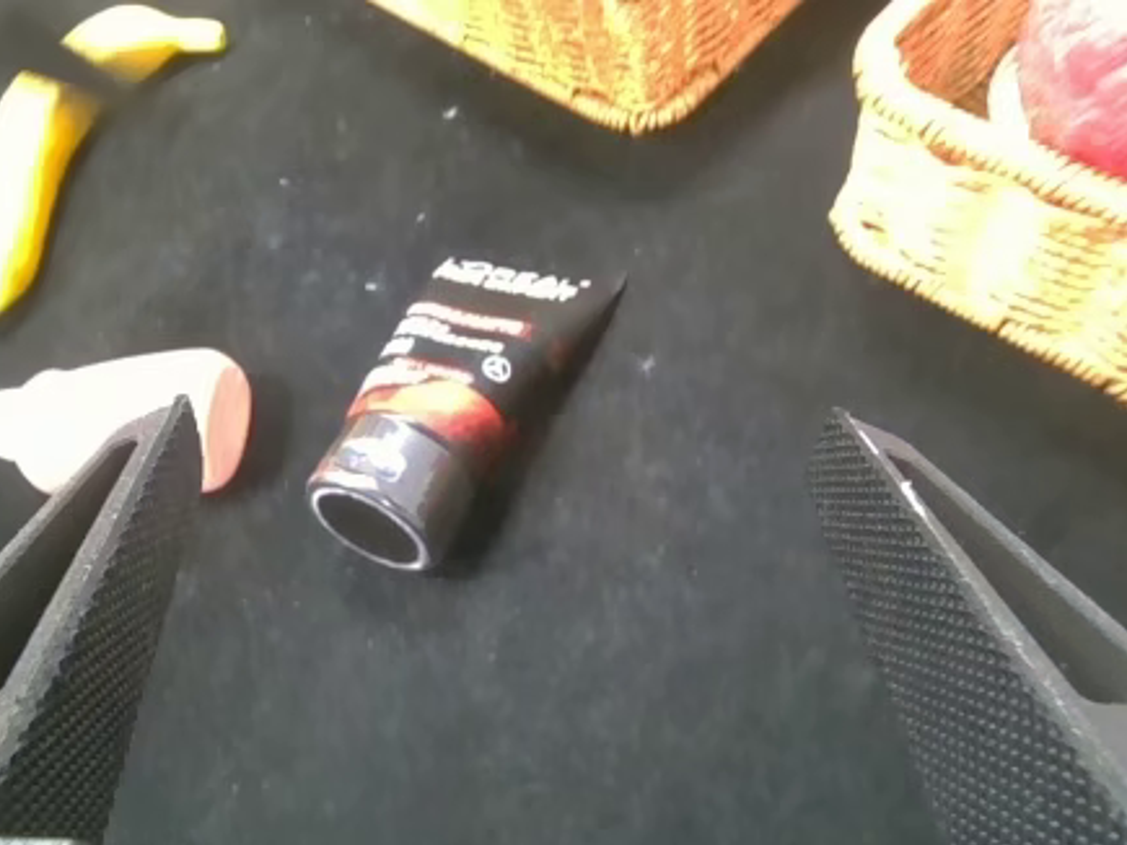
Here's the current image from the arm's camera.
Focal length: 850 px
In a frame centered on the tube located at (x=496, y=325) with image x pointing right, is the x coordinate of the banana negative or positive?

negative

If you guide a person facing the camera toward the banana by clock directions, with 12 straight ahead, is it closer to 3 o'clock or 9 o'clock?

3 o'clock

From the camera's view, which side of the tube should you push, left or right, to slide it toward the white bottle located at (x=47, y=423)?

right

Suppose you tipped the photo onto its side so its top edge faced right. Which of the banana or the white bottle located at (x=47, y=423) would sit nearer the left edge?

the white bottle

